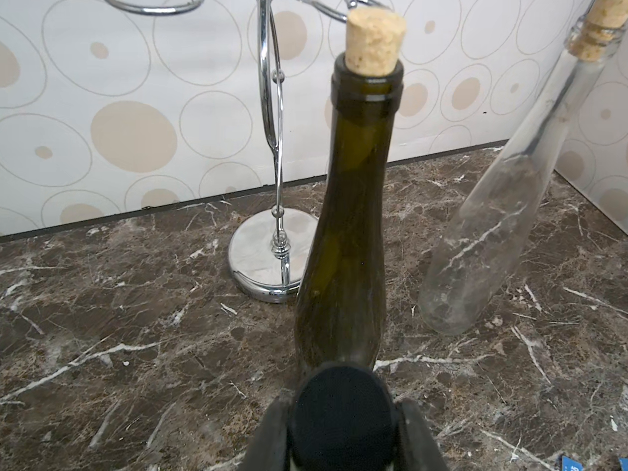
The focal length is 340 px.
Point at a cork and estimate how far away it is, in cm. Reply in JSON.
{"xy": [374, 27], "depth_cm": 11.3}
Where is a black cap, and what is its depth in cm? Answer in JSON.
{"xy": [344, 412], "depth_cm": 8.2}
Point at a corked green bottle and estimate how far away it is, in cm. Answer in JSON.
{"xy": [340, 302], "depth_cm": 21.2}
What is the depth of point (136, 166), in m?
0.50
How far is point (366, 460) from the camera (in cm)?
7.7
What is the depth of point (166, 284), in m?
0.44
